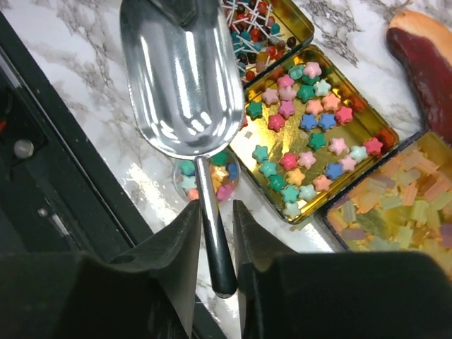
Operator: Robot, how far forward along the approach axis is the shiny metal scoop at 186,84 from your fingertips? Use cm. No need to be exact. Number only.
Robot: 6
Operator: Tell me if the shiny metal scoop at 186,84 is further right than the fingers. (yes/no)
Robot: No.
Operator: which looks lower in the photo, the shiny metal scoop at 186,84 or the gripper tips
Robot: The gripper tips.
